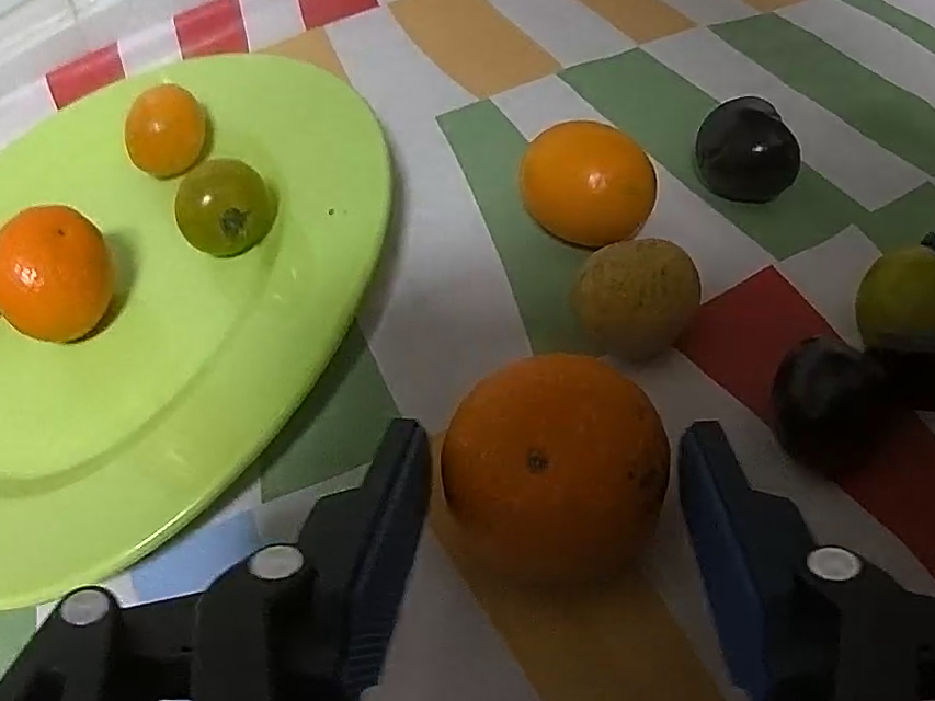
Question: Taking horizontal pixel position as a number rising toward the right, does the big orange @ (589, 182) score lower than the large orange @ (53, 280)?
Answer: No.

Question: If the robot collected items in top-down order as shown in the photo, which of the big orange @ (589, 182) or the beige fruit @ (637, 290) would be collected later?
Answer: The beige fruit.

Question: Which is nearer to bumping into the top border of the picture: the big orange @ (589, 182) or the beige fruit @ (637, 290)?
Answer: The big orange.

